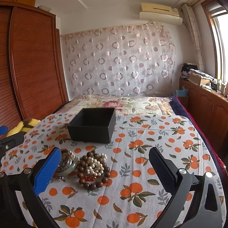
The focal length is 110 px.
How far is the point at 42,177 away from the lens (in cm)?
5.8

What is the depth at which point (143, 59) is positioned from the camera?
185.5 centimetres

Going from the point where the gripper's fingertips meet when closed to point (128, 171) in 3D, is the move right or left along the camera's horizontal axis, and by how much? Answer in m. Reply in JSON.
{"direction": "right", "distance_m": 0.045}

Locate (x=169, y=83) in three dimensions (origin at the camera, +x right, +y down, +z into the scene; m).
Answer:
(1.142, -0.635, 1.942)

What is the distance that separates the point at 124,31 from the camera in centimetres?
164.6

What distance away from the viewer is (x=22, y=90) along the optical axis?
70.0 centimetres

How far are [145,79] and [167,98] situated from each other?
2.751 feet

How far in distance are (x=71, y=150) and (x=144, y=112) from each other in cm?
91.0

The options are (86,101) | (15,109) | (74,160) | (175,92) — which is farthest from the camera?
(175,92)

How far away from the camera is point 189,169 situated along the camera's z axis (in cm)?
18.5

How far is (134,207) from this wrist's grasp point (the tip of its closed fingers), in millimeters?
131

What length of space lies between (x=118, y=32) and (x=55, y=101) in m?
1.740

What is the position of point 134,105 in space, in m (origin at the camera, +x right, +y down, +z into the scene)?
(0.237, -0.097, 1.235)

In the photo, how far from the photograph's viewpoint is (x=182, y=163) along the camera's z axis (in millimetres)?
205

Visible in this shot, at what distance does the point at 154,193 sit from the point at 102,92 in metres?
2.232

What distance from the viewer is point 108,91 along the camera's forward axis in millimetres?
2253

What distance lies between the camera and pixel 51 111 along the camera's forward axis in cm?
114.5

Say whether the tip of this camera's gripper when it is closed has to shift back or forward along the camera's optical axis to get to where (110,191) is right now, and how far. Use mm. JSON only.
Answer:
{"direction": "forward", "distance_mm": 42}

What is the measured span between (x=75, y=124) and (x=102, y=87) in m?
1.982

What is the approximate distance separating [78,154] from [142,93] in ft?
6.884

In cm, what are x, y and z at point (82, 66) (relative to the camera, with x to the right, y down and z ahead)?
(-64.0, -102.0, 206.5)

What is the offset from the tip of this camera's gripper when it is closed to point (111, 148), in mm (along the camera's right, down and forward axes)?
(4, 52, 155)

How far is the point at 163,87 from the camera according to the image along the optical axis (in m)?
2.008

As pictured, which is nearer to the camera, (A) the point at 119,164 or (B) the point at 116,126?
(A) the point at 119,164

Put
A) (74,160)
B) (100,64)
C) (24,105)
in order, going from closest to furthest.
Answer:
(74,160)
(24,105)
(100,64)

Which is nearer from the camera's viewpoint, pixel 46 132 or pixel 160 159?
pixel 160 159

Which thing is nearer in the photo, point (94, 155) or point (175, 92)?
point (94, 155)
